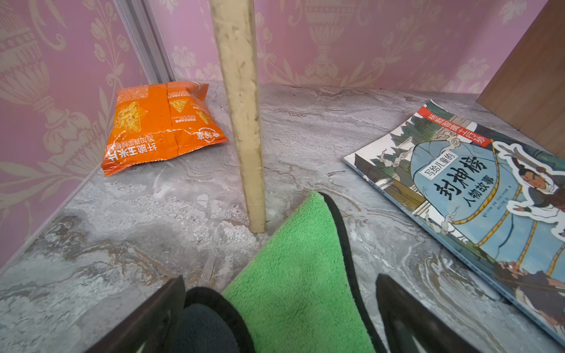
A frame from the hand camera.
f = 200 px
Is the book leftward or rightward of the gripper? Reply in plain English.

I'd say right.

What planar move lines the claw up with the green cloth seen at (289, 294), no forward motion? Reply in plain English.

Correction is 0.6 cm to the right and 4.3 cm down.

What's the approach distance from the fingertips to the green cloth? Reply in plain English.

Roughly 2.4 cm.

